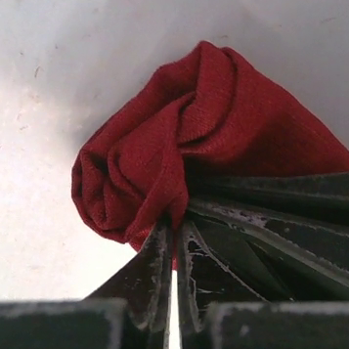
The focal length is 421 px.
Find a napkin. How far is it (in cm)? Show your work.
Pixel: (196, 141)
Endpoints: (71, 181), (298, 100)
Apparent span = sqrt((298 - 71)^2 + (181 - 100)^2) = 241 px
Real span: about 8.3 cm
Distance = focal length * real span / apparent span = 421 * 8.3 / 241 = 14.5 cm
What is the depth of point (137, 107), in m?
0.136
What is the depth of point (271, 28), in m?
0.133
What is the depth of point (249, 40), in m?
0.134
